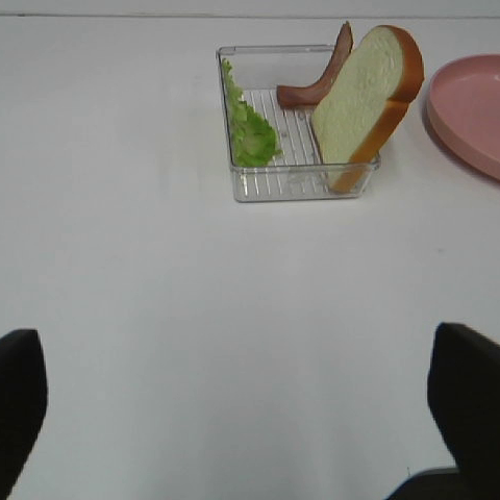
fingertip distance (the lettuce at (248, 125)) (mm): 436
